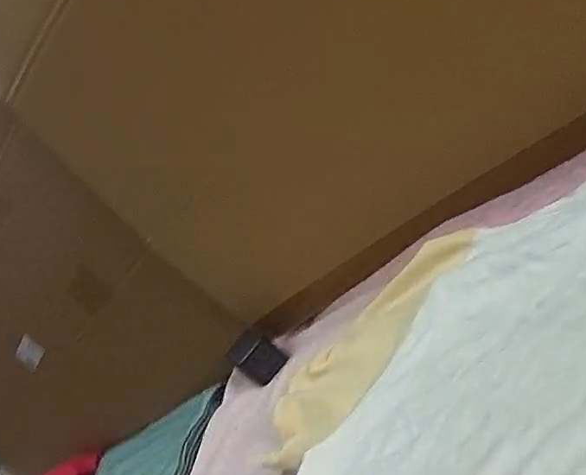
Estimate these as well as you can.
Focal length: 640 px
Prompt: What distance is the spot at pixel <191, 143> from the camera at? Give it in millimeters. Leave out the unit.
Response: 561

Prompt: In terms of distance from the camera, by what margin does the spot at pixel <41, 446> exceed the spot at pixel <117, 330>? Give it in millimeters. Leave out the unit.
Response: 327

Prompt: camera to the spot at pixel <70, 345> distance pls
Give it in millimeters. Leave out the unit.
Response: 849

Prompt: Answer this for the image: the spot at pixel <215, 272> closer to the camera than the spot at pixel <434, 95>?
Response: no

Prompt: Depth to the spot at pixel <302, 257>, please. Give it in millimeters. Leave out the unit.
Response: 592

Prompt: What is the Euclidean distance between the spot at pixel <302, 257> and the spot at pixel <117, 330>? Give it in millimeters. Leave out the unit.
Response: 309

